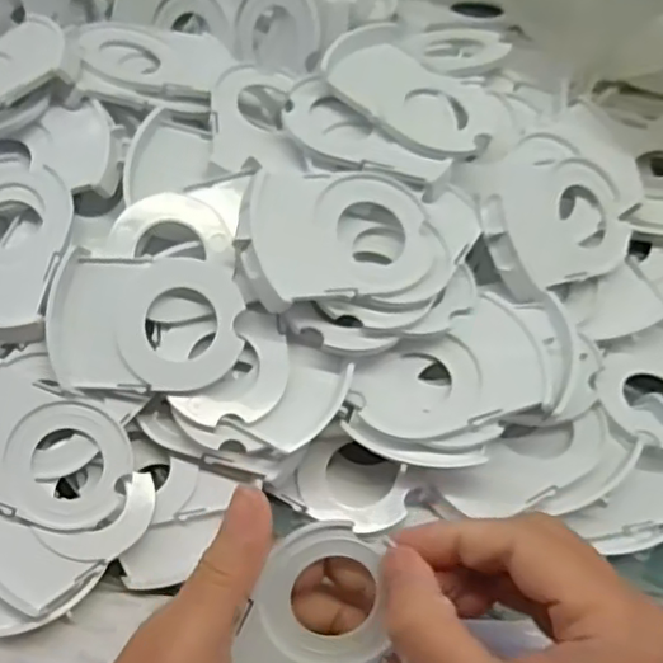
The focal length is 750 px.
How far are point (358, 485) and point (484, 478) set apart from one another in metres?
0.051

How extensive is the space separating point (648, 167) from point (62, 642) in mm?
367

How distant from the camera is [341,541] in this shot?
0.813 feet

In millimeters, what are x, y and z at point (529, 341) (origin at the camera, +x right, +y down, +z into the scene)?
(76, 7, 326)

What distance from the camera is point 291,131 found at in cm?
35.3

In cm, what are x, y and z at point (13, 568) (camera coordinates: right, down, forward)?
(-12.7, 9.3, 27.1)

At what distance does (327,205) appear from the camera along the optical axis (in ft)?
1.068

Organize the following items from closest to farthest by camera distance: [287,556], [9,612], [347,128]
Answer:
[287,556] < [9,612] < [347,128]

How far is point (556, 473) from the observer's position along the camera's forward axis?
322mm

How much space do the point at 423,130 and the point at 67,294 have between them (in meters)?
0.169

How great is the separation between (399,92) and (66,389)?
7.82 inches

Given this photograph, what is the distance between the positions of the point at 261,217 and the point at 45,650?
195mm

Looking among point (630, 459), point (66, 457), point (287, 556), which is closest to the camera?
point (287, 556)

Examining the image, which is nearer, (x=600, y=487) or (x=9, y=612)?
(x=9, y=612)

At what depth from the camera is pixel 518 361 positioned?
322 mm

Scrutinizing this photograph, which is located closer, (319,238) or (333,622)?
(333,622)

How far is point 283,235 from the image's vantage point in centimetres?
31.2

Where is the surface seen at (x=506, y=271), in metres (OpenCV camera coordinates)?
(0.071, -0.022, 0.350)

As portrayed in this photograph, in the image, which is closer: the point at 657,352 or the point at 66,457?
the point at 66,457

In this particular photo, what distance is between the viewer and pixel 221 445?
0.302 metres

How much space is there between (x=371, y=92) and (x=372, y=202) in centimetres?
5.8

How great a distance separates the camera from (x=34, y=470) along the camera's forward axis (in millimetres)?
287

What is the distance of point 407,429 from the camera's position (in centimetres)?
31.0
